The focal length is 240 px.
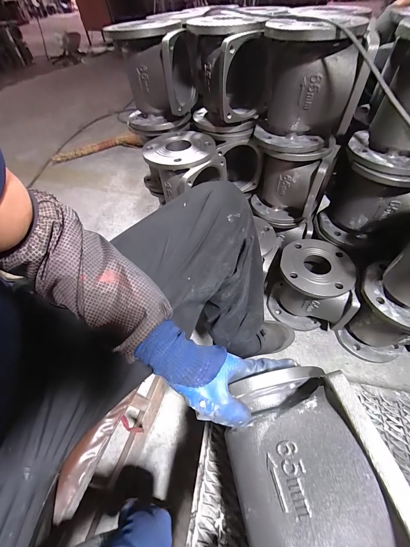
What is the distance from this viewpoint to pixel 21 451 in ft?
0.761

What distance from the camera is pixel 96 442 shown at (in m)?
0.349

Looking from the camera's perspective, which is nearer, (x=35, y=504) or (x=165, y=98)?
(x=35, y=504)

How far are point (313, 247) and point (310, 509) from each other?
20.78 inches

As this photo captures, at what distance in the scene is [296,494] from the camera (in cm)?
21.5

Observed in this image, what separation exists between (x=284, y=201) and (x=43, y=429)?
2.178 ft

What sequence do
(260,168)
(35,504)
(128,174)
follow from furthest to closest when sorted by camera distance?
1. (128,174)
2. (260,168)
3. (35,504)

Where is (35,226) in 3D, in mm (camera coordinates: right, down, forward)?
(-175, -49, 243)

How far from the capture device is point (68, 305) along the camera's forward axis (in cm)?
27.2

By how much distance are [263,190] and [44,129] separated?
1912 millimetres

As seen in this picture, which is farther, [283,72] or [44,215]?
[283,72]

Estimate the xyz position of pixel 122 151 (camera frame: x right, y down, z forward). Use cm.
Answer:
(-51.5, -76.1, 146.5)

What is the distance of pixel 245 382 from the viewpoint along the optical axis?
260 millimetres

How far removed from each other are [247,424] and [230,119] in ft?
2.035

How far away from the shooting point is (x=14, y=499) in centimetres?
22.2

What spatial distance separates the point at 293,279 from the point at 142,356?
1.355 feet

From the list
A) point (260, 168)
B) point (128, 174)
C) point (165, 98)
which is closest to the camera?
point (165, 98)

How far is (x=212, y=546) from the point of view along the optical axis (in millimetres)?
306

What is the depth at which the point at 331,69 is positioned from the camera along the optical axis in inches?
16.42

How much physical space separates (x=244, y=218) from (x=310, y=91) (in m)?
0.330

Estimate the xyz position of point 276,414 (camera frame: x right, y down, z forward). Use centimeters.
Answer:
(7.9, 15.7, 26.1)

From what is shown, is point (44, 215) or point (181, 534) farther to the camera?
point (181, 534)

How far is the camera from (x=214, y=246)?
33.2 centimetres
